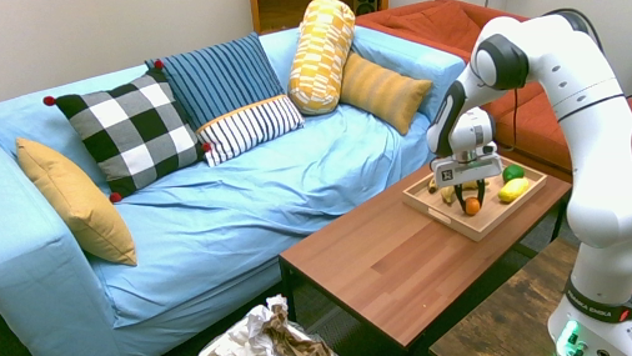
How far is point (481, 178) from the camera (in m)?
1.443
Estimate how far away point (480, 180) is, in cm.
144.6
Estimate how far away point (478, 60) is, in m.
1.072
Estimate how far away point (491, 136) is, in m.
1.278
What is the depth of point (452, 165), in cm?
141.4
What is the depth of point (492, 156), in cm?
141.0
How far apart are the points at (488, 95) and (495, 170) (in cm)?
37.6
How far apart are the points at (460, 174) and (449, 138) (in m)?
0.227
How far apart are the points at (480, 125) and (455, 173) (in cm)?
20.4
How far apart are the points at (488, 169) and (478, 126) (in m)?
0.207
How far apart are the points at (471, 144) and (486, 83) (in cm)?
22.7
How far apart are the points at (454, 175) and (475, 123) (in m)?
0.213
